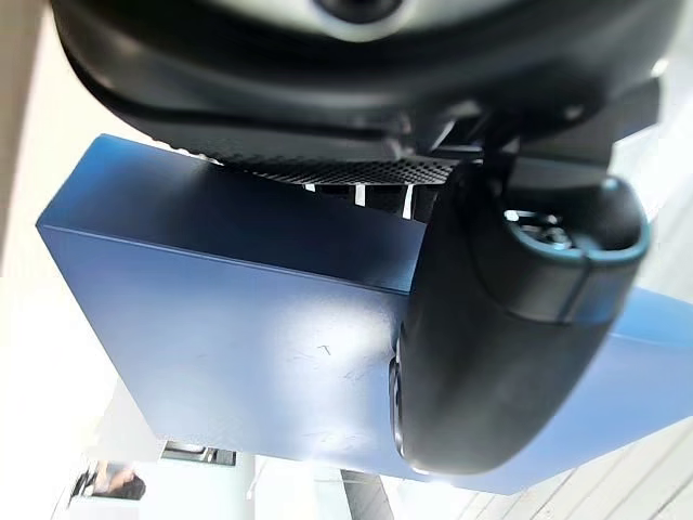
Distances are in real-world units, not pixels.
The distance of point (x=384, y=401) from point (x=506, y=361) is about 79 mm.
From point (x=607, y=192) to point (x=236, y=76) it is 58 mm.
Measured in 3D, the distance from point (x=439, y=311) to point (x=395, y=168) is 34 mm.
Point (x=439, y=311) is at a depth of 56 mm.
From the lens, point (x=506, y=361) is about 51 mm away.
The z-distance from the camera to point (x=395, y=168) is 71 mm.
